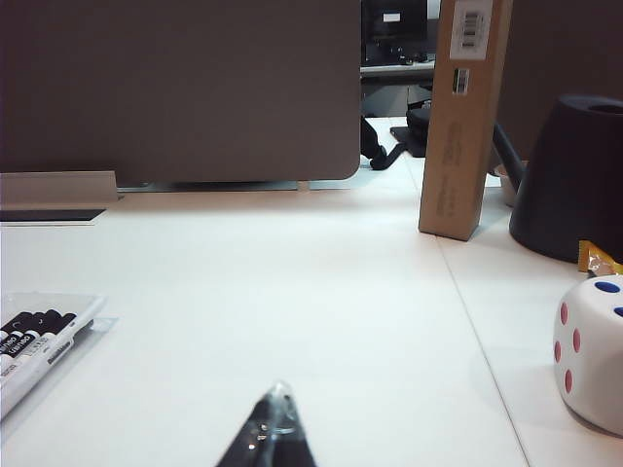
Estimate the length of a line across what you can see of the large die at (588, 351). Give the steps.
Physical span ≈ 9.4 cm
Opposite edges: (588, 279), (588, 419)
Span in the image = 419 - 279 = 140 px
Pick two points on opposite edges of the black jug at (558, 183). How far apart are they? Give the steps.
Physical span ≈ 18.5 cm
Opposite edges: (558, 99), (558, 258)
Span in the image = 258 - 99 = 159 px
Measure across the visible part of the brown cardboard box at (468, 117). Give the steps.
Physical span ≈ 7.3 cm
Opposite edges: (431, 112), (493, 121)
Span in the image = sqrt((493 - 431)^2 + (121 - 112)^2) = 63 px
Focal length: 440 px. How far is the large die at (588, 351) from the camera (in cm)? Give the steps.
Depth = focal length * physical span / span in the image = 440 * 9.4 / 140 = 29.5 cm
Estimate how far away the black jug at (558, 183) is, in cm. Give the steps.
Depth = focal length * physical span / span in the image = 440 * 18.5 / 159 = 51.2 cm
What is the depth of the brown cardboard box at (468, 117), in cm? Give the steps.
Depth = focal length * physical span / span in the image = 440 * 7.3 / 63 = 51.0 cm
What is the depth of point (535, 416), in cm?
31.3
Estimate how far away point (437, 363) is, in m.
0.37
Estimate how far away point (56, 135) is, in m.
0.77
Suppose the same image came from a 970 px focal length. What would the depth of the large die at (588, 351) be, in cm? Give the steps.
Depth = focal length * physical span / span in the image = 970 * 9.4 / 140 = 65.1 cm
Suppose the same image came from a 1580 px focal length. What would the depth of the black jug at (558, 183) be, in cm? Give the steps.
Depth = focal length * physical span / span in the image = 1580 * 18.5 / 159 = 183.8 cm
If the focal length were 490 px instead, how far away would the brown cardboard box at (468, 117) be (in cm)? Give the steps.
Depth = focal length * physical span / span in the image = 490 * 7.3 / 63 = 56.8 cm
